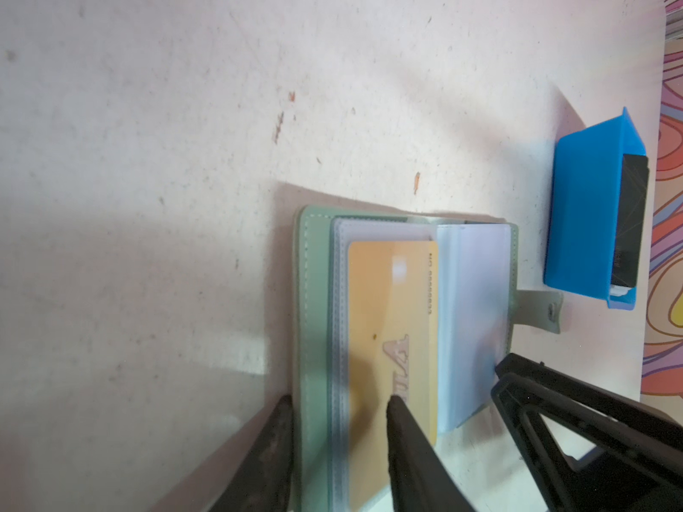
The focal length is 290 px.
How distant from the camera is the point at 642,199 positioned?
0.213 m

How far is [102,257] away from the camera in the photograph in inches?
2.63

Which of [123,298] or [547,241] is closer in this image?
[123,298]

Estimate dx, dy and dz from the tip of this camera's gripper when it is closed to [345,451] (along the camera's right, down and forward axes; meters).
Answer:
(0.002, 0.012, 0.002)

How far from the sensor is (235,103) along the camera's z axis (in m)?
0.082

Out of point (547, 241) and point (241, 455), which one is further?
point (547, 241)

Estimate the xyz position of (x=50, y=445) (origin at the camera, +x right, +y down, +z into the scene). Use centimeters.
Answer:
(-6.5, 3.9, 6.4)

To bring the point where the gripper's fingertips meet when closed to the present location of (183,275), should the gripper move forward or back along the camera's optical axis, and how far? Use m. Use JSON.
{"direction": "back", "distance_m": 0.018}

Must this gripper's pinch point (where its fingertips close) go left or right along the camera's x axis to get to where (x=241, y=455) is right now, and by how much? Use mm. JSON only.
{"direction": "left", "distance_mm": 31}

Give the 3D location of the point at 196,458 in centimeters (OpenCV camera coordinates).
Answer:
(-4.2, 5.4, 8.3)

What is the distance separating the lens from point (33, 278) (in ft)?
0.199

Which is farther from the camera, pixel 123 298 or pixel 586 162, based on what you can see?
pixel 586 162

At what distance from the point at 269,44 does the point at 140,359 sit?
91 mm

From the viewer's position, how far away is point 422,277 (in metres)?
0.117

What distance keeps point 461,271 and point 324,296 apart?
78 mm

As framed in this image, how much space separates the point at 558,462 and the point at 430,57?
18.4 centimetres

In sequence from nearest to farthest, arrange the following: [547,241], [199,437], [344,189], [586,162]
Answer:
[199,437]
[344,189]
[586,162]
[547,241]

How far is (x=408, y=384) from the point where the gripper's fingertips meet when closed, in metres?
0.034

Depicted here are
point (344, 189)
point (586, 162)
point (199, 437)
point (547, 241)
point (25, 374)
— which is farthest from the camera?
point (547, 241)

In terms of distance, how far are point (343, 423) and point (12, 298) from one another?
89 millimetres

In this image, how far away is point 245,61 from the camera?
0.082 meters

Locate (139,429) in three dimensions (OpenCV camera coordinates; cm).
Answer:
(-5.2, 4.2, 7.4)

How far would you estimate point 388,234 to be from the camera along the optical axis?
105 mm

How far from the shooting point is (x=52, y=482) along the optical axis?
65 mm

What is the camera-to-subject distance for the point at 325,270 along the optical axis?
9.0 centimetres

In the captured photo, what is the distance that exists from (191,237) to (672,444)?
218 mm

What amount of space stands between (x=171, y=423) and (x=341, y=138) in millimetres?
98
